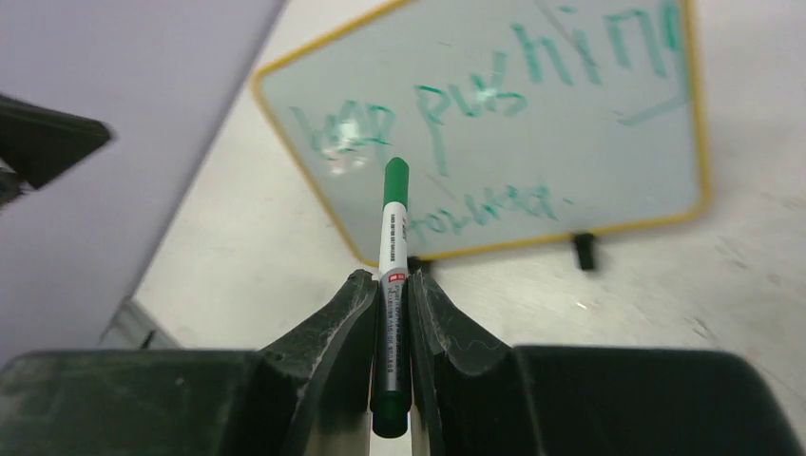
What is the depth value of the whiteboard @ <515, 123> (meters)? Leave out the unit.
0.286

